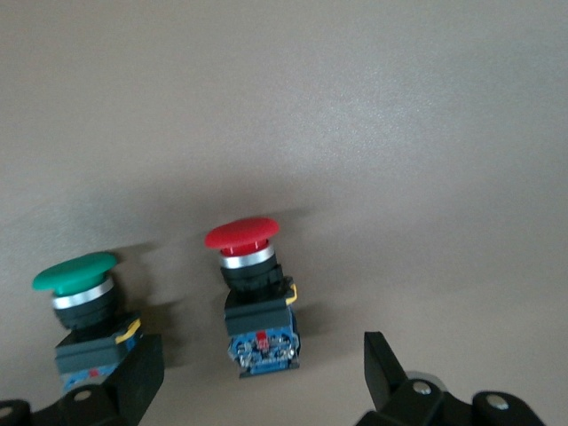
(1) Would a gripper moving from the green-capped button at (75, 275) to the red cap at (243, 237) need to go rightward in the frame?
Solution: Yes.
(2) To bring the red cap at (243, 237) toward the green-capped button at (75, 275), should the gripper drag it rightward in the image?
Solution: No.
